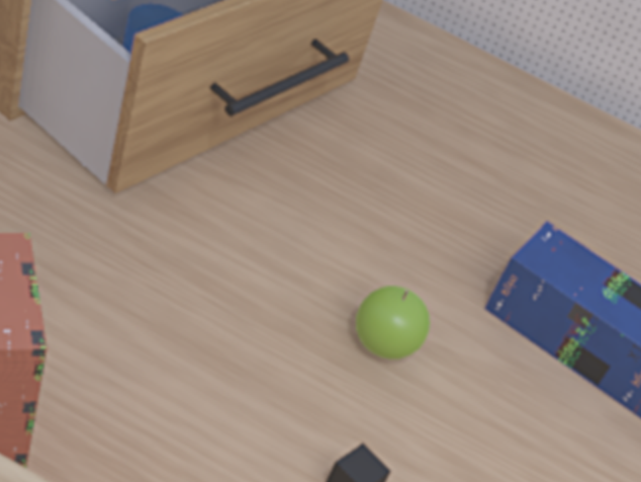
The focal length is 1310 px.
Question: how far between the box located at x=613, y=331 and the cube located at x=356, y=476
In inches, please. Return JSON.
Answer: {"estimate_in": 10.5}

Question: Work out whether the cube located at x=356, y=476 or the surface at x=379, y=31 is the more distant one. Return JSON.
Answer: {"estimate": "surface at x=379, y=31"}

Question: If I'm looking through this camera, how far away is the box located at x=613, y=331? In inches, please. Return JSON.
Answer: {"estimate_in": 41.6}

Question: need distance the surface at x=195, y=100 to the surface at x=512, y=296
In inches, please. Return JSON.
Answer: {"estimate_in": 12.3}

